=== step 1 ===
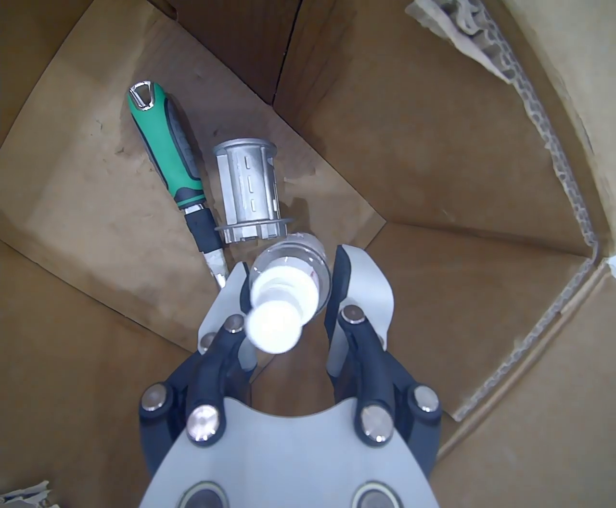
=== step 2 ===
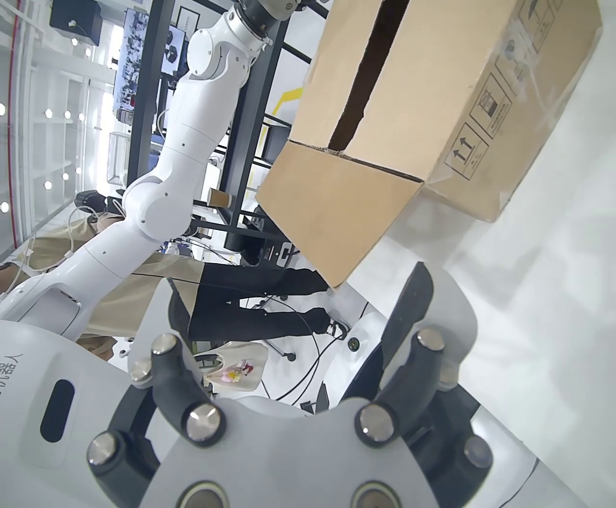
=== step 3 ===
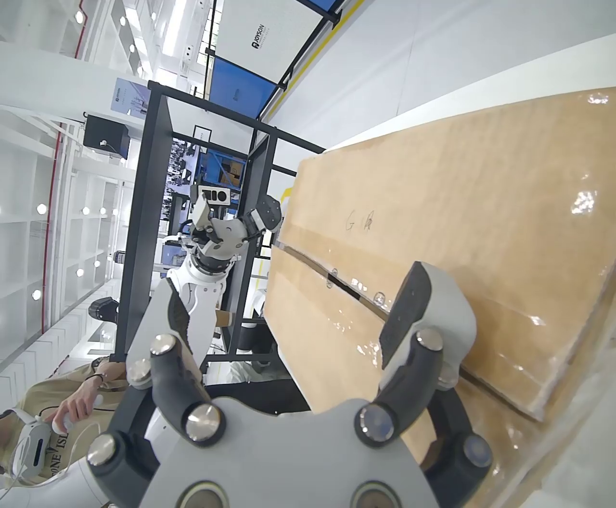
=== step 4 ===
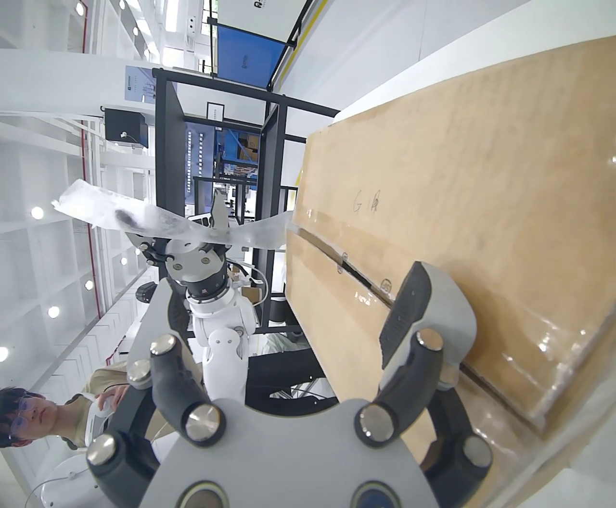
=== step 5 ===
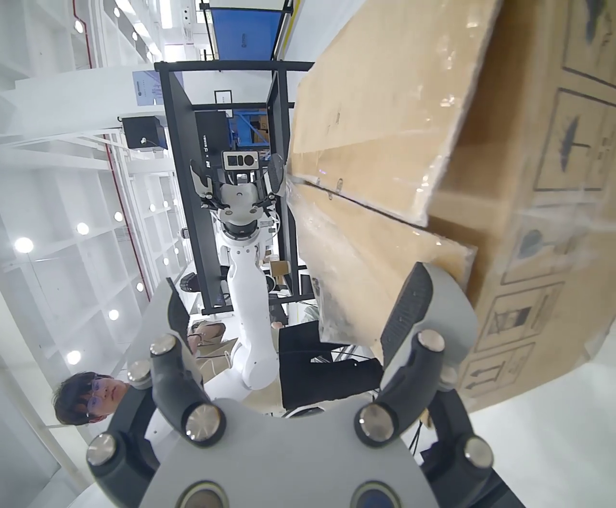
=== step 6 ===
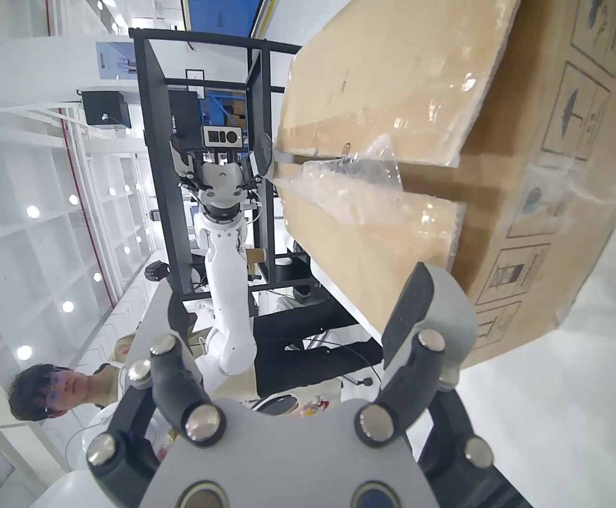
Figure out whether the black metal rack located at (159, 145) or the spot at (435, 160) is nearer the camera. the spot at (435, 160)
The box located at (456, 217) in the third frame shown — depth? 10.2 centimeters
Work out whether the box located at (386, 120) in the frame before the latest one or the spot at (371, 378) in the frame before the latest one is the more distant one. the spot at (371, 378) in the frame before the latest one
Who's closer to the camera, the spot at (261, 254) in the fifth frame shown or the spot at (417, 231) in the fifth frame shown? the spot at (417, 231) in the fifth frame shown
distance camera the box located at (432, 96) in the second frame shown 19.6 centimeters
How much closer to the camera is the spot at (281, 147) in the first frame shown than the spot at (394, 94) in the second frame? 3.5 centimeters
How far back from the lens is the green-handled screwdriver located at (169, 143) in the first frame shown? 15.6 centimeters
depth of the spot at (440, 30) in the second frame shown 18.8 centimeters
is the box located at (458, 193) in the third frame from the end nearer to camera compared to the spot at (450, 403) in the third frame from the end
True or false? false
